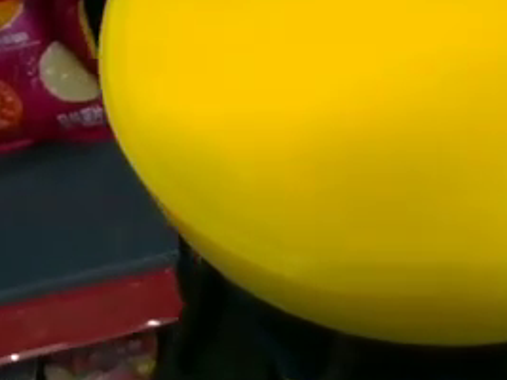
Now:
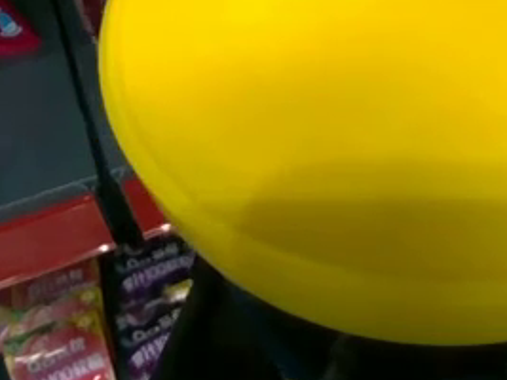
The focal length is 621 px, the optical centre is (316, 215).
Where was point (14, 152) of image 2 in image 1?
[110, 225]
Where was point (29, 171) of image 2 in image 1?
[122, 243]
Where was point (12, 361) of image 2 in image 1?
out of view
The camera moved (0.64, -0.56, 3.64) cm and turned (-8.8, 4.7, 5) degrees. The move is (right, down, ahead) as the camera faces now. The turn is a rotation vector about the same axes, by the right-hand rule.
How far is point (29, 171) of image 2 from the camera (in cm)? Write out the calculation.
In image 1: (122, 243)
Lens distortion: small
Without the rotation = (122, 243) rotated by (8.8, -4.7, -5) degrees = (63, 167)
Shift in x = 63 - 29 = 34 px
Pixels from centre = 63 - 316 = -253 px
Depth = (focal length × move right - pixels from centre × move ahead) / shift = (621 × 0.64 - (-253) × 3.64) / 34 = (397.44 - (-920.92)) / 34 = 1318.36 / 34 = 38.8 cm
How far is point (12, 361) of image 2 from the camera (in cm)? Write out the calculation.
In image 1: out of view, so can't triangulate
Depth ≈ 70.4 cm
